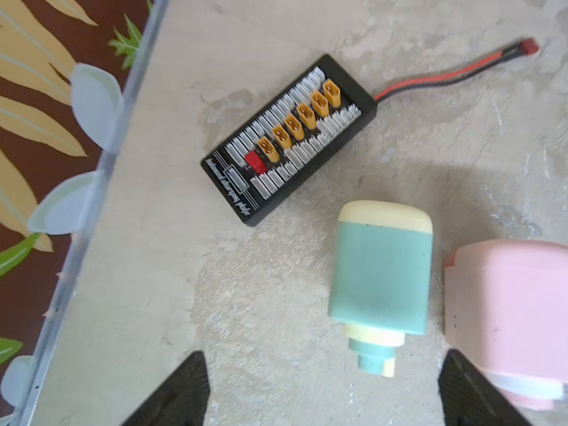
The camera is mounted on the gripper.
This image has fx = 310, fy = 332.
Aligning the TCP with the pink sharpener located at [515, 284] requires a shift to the right.
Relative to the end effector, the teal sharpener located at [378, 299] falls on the right.
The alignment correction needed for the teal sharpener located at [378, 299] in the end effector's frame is 3cm to the right and 3cm down.
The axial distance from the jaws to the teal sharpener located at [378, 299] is 6cm.
